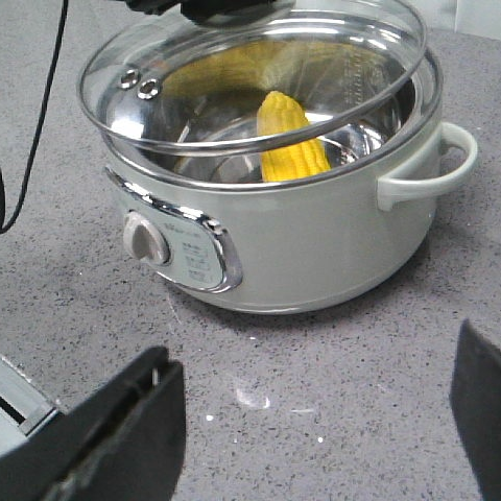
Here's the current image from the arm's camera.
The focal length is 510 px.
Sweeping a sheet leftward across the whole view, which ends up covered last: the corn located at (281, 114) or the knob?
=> the knob
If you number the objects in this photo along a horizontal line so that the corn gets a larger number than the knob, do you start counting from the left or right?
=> left
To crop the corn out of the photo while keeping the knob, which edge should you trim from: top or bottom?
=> top
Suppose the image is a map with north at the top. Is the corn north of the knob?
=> yes
